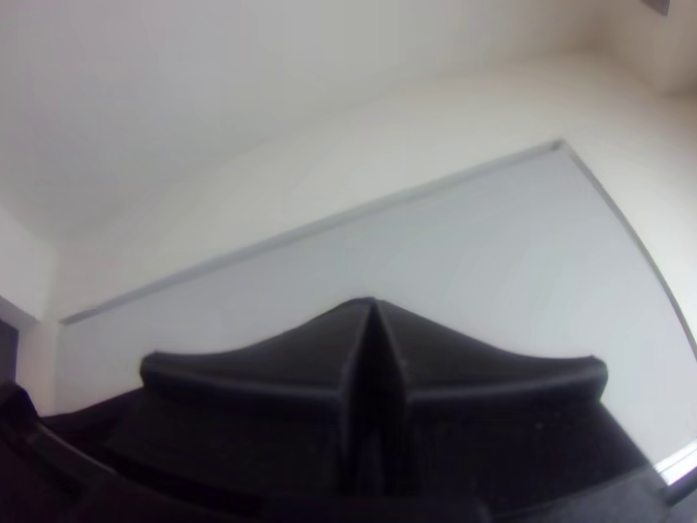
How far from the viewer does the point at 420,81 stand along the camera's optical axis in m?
0.908

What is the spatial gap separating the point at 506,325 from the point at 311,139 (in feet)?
2.340

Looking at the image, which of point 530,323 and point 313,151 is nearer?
point 530,323

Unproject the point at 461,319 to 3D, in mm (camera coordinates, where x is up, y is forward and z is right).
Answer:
(-117, 621, 218)

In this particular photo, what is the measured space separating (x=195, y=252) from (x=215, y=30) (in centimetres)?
58.5

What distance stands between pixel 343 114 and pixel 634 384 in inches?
40.93

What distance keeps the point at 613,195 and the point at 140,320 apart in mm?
1299

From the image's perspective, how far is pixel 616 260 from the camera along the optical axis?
56.9 centimetres

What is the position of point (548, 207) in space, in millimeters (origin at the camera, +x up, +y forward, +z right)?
(116, 672, 467)

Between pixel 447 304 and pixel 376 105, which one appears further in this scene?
pixel 376 105

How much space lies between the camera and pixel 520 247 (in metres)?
0.651

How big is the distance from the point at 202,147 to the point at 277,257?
0.473 metres

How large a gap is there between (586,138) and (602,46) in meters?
0.614

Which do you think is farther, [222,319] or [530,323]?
[222,319]

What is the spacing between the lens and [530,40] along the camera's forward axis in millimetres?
803

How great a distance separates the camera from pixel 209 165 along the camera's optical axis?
3.214 feet

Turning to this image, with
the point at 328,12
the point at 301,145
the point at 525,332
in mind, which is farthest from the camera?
the point at 301,145

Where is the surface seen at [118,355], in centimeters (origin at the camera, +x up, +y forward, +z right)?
(-29.3, 76.8, -66.7)

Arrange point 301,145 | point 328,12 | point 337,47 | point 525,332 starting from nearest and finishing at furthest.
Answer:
point 525,332 → point 328,12 → point 337,47 → point 301,145

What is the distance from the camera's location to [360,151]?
2.792 ft

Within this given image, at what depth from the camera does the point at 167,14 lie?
551mm

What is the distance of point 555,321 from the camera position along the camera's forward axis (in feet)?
1.851

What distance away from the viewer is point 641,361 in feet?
1.512
